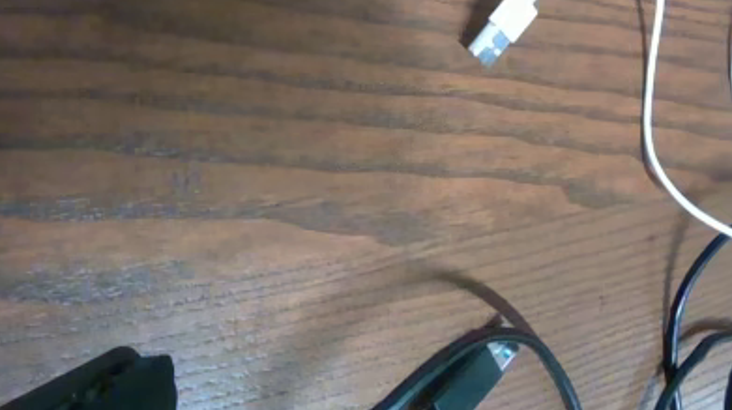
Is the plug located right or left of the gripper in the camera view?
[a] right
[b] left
a
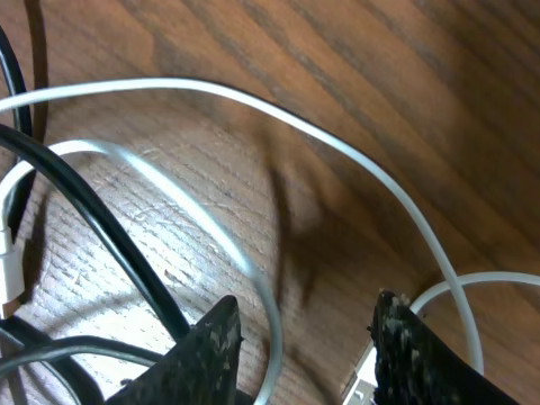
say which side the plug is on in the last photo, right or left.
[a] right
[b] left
b
